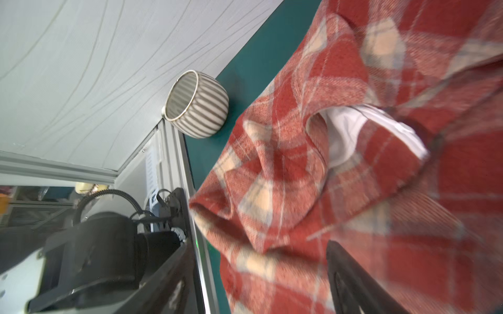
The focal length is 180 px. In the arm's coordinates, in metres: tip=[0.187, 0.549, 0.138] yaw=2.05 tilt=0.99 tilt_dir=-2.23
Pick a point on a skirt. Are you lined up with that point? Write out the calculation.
Skirt: pixel (354, 190)
Where the gripper would land if it went straight down: (308, 246)
Gap right in the picture ≈ 0.049 m
Gap up in the picture ≈ 0.044 m
Picture right, in the arm's axes = (cos(yaw), sin(yaw)) = (cos(2.05), sin(2.05)) = (-0.461, 0.887)
Picture up, in the arm's axes = (-sin(yaw), cos(yaw)) = (-0.887, -0.461)
Move = gap right × picture right + gap up × picture up = 0.049 × (-0.461, 0.887) + 0.044 × (-0.887, -0.461) = (-0.062, 0.023) m
Goal = tip + move = (0.187, 0.549) + (-0.062, 0.023) = (0.125, 0.572) m
Distance to move = √((-0.062)² + 0.023²) = 0.066 m
Lined up (within 0.02 m)? 0.066 ≥ 0.02, so no
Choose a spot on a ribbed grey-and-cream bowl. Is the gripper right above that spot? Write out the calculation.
Ribbed grey-and-cream bowl: pixel (198, 108)
Where the gripper would land if it went straight down: (308, 246)
Gap right in the picture ≈ -0.136 m
Gap up in the picture ≈ 0.178 m
Picture right, in the arm's axes = (cos(yaw), sin(yaw)) = (cos(2.05), sin(2.05)) = (-0.461, 0.887)
Picture up, in the arm's axes = (-sin(yaw), cos(yaw)) = (-0.887, -0.461)
Move = gap right × picture right + gap up × picture up = -0.136 × (-0.461, 0.887) + 0.178 × (-0.887, -0.461) = (-0.095, -0.203) m
Goal = tip + move = (0.187, 0.549) + (-0.095, -0.203) = (0.092, 0.346) m
Distance to move = √((-0.095)² + (-0.203)²) = 0.224 m
Lined up (within 0.02 m)? 0.224 ≥ 0.02, so no
